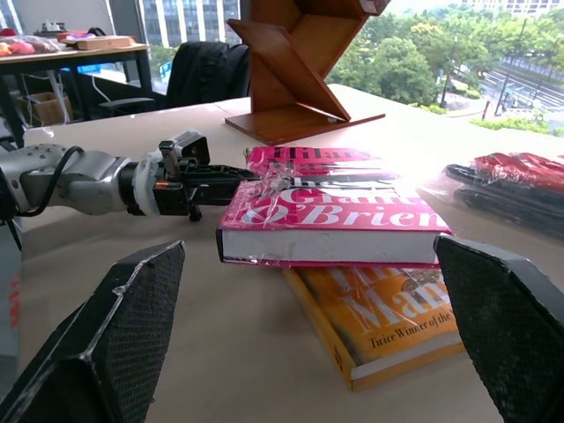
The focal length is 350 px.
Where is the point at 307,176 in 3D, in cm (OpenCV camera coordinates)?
(2.8, -3.4, 32.7)

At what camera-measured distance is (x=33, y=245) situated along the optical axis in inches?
14.13

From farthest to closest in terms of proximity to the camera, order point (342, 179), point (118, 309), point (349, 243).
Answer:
point (342, 179), point (349, 243), point (118, 309)

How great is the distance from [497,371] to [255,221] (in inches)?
7.45

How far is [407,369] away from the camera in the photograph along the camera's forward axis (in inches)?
8.68

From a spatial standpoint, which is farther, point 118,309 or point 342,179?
point 342,179

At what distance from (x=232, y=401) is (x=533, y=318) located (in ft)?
0.63

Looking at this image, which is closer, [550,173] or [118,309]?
[118,309]

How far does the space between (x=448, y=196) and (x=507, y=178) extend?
0.217ft

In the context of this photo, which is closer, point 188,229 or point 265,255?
point 265,255

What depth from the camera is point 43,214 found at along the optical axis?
0.41 m

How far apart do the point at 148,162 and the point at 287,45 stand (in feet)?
1.00

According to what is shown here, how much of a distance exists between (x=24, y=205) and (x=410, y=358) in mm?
372

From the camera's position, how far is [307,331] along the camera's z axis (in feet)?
0.82

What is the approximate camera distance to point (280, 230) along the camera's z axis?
0.24m

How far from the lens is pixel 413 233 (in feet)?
0.71

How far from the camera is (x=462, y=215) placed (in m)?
0.38

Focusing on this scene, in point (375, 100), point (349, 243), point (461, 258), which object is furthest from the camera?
point (375, 100)

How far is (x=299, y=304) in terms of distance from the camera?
0.28 metres

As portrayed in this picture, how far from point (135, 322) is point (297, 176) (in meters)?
0.27

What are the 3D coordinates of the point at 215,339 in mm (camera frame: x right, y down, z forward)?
(-45, 92, 251)

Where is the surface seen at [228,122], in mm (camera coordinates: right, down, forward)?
(-97, -179, 687)

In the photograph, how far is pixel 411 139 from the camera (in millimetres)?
600
